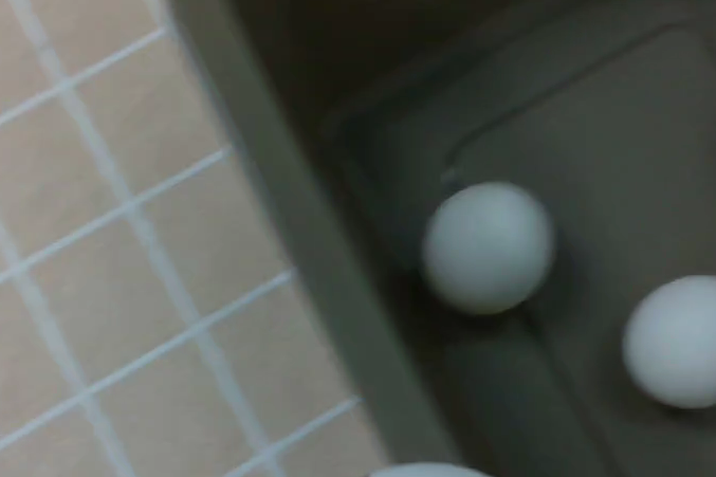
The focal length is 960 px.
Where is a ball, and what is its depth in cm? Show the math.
Location: (696, 332)
Edge pixels: (696, 276), (696, 408)
Apparent span = 408 - 276 = 132 px
Physical span ~ 3.9 cm
Distance from the camera = focal length * physical span / apparent span = 960 * 3.9 / 132 = 28.4 cm
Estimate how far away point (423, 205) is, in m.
0.316
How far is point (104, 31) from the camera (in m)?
0.325
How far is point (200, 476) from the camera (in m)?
0.301
